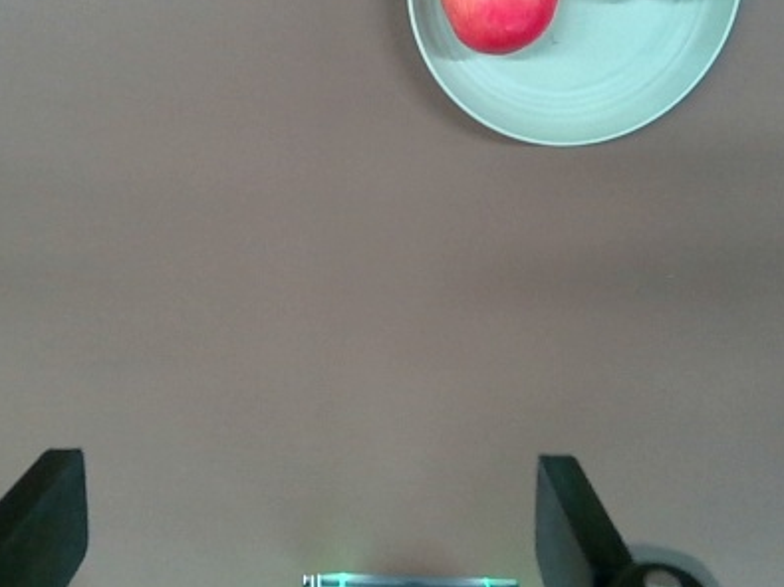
### Work out where to send the fingers, relative to themselves, to reach the plate at (578, 82).
A: 0.167 m to the right, 0.094 m down, 0.404 m forward
B: 0.167 m to the left, 0.094 m up, 0.404 m forward
C: 0.167 m to the left, 0.094 m down, 0.404 m forward
D: 0.167 m to the right, 0.094 m up, 0.404 m forward
D

